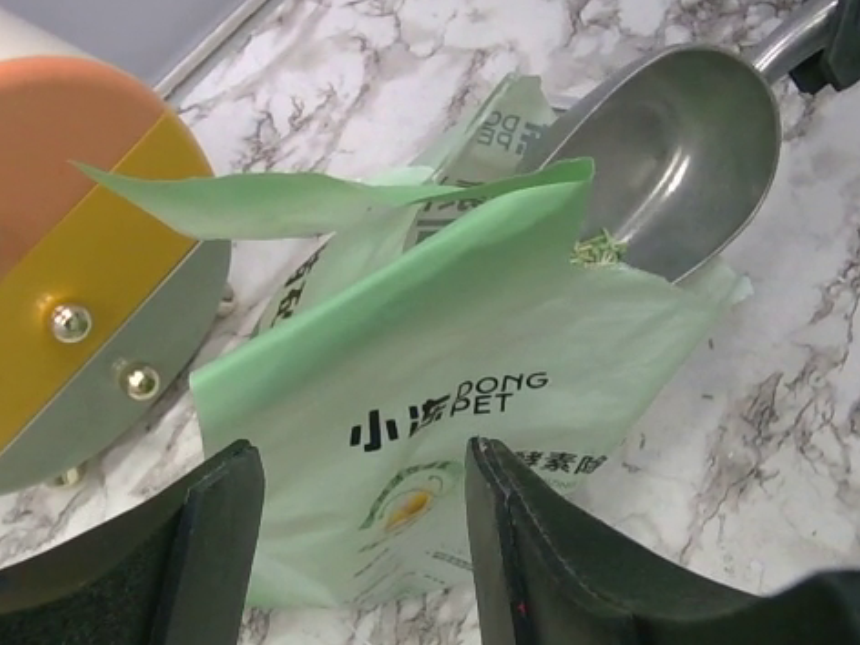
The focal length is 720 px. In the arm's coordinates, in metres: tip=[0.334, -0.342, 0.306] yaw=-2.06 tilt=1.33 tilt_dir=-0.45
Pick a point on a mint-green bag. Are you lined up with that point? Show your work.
Mint-green bag: pixel (392, 356)
Spot straight below the gripper: (452, 617)
Gap right in the picture ≈ 0.004 m
Gap up in the picture ≈ 0.034 m
Picture right, in the arm's axes = (cos(yaw), sin(yaw)) = (cos(-2.06), sin(-2.06)) = (-0.470, -0.883)
Picture up, in the arm's axes = (-sin(yaw), cos(yaw)) = (0.883, -0.470)
Move = gap right × picture right + gap up × picture up = 0.004 × (-0.470, -0.883) + 0.034 × (0.883, -0.470) = (0.028, -0.020) m
Target = tip + move = (0.334, -0.342) + (0.028, -0.020) = (0.362, -0.362) m
Distance to move = √(0.028² + (-0.020)²) = 0.034 m
Lined up (within 0.02 m)? 0.034 ≥ 0.02, so no
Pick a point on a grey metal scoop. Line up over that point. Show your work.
Grey metal scoop: pixel (678, 130)
Spot straight below the gripper: (452, 617)
Gap right in the picture ≈ 0.103 m
Gap up in the picture ≈ 0.142 m
Picture right, in the arm's axes = (cos(yaw), sin(yaw)) = (cos(-2.06), sin(-2.06)) = (-0.470, -0.883)
Picture up, in the arm's axes = (-sin(yaw), cos(yaw)) = (0.883, -0.470)
Move = gap right × picture right + gap up × picture up = 0.103 × (-0.470, -0.883) + 0.142 × (0.883, -0.470) = (0.077, -0.158) m
Target = tip + move = (0.334, -0.342) + (0.077, -0.158) = (0.411, -0.500) m
Distance to move = √(0.077² + (-0.158)²) = 0.176 m
Lined up to begin with (within 0.02 m)? 0.176 ≥ 0.02, so no
